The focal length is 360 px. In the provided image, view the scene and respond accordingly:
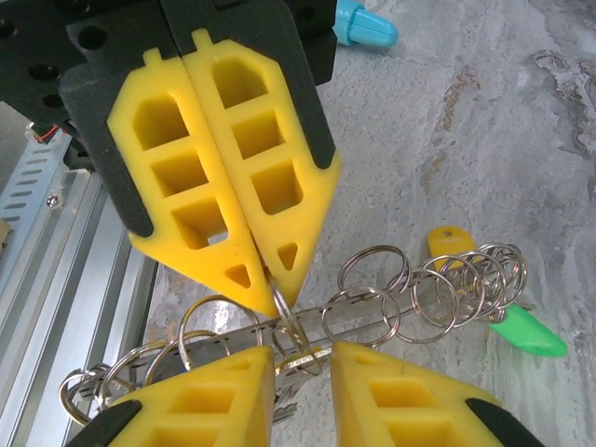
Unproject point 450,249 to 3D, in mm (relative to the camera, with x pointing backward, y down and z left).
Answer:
(-189, 13, -79)

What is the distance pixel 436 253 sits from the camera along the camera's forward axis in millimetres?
191

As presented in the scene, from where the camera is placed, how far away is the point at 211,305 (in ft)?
0.663

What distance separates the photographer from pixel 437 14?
316mm

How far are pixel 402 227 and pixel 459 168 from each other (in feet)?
0.188

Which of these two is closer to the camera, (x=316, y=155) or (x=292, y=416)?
(x=316, y=155)

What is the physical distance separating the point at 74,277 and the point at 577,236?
294 mm

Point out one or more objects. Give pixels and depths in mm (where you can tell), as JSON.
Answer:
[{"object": "green tag", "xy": [527, 332], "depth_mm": 154}, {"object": "keyring", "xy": [391, 303]}, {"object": "small brass key", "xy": [296, 365]}]

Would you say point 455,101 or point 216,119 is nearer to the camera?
point 216,119

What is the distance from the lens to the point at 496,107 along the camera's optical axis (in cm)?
24.9

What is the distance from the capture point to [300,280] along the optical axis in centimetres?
8.8

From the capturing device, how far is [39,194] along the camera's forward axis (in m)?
0.267

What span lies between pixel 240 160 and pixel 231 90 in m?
0.017

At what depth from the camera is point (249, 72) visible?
0.081m

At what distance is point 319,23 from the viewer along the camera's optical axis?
0.380 ft

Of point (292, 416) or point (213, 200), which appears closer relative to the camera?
point (213, 200)

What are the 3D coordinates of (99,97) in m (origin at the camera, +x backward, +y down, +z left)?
(-0.077, -0.027, 0.043)

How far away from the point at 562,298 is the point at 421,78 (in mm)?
181
